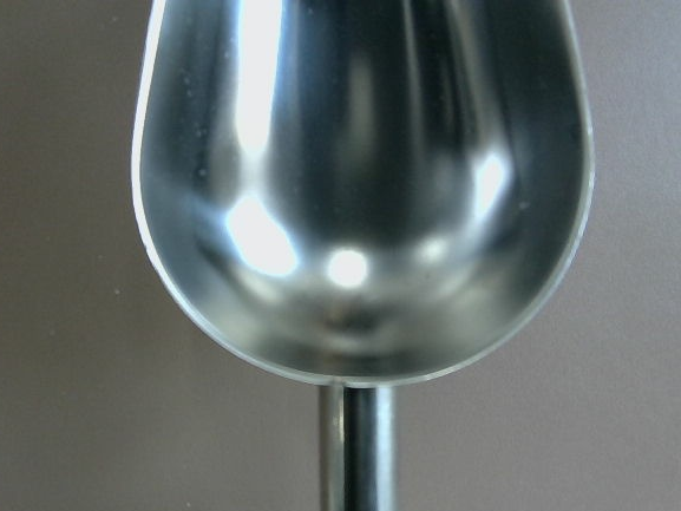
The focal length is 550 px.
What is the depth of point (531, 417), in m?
0.207
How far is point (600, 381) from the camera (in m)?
0.206
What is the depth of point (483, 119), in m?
0.136
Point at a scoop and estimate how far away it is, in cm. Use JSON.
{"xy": [364, 174], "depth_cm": 13.6}
